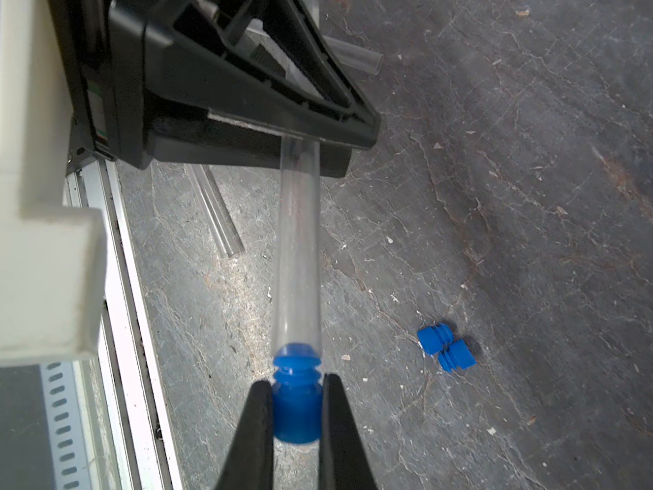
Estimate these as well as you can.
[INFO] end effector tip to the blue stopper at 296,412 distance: 0.9 cm
